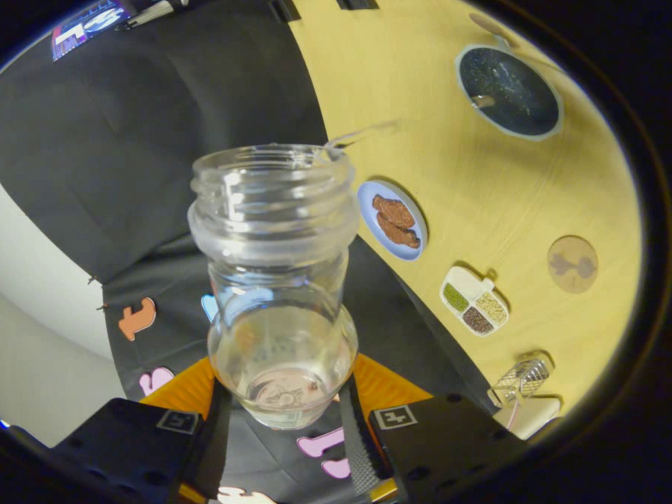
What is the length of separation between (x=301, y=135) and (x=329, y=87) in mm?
373

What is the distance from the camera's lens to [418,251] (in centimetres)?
48.1

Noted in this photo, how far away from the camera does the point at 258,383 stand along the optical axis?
88 mm

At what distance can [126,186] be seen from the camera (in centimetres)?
54.7

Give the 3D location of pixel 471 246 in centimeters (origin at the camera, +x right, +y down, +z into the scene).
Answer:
(22.1, -1.1, 35.8)

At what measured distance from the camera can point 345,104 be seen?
0.40 m

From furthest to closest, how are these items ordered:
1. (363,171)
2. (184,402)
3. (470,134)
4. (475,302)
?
(363,171) → (475,302) → (470,134) → (184,402)

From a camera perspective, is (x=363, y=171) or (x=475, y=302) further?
(x=363, y=171)

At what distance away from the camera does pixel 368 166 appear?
19.11 inches

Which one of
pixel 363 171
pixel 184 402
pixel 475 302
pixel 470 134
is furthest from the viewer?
pixel 363 171

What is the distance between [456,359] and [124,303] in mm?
1379

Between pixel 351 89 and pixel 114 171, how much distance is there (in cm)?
70.9

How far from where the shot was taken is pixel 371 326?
747 millimetres

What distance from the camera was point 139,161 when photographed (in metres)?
0.51

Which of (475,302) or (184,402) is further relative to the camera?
(475,302)

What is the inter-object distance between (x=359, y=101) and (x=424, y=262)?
1.260ft

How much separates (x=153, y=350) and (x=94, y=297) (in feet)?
1.80

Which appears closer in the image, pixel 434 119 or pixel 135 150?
pixel 434 119

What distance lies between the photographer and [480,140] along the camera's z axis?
229mm

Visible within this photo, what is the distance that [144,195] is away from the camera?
2.027 ft

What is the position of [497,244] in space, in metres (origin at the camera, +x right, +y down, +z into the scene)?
(0.237, -0.013, 0.304)

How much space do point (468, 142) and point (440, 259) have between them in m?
0.27

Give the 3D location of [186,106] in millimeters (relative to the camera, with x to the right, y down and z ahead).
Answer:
(-377, -464, 463)
